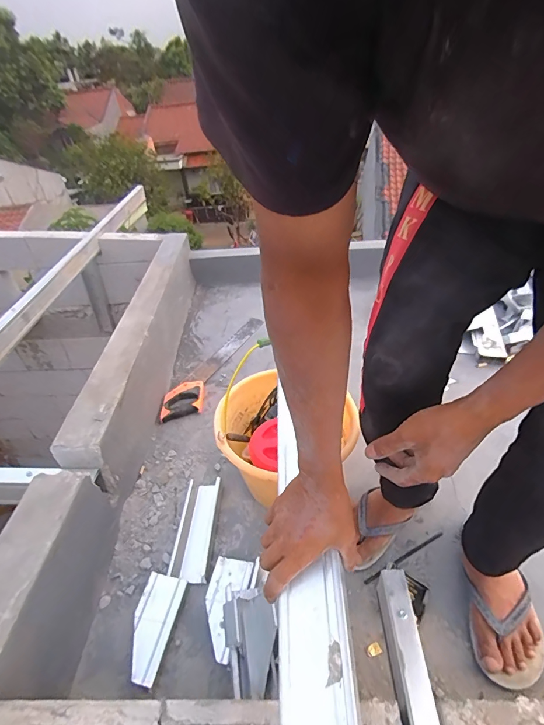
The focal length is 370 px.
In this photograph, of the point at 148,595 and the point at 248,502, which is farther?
the point at 248,502

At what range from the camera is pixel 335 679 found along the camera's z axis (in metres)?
0.38

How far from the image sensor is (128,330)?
3.641 feet

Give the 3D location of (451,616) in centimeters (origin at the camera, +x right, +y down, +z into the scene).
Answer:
(32.5, 45.9, 67.7)

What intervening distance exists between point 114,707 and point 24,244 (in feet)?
6.15

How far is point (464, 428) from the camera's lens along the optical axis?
38.2 cm

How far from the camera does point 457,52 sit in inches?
7.00

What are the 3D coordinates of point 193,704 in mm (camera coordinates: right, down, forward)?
(-96, 419, 457)

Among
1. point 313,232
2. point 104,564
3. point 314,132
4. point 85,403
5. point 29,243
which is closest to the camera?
point 314,132

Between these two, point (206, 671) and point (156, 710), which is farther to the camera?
point (206, 671)

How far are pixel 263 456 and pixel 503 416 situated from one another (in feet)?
1.52

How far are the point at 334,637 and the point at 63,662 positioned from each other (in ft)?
1.77

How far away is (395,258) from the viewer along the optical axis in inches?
18.40

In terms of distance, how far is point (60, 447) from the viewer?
0.76 meters

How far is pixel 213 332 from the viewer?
56.37 inches

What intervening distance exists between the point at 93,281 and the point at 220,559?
4.863ft

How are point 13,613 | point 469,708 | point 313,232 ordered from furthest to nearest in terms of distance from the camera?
point 13,613
point 469,708
point 313,232

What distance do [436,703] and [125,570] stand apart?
59.8 centimetres

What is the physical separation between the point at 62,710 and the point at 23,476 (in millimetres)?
471

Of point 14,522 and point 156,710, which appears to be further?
point 14,522

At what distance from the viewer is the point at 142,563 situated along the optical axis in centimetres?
77.9

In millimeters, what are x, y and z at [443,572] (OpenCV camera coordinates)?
(335, 412, 731)

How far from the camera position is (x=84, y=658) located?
662mm
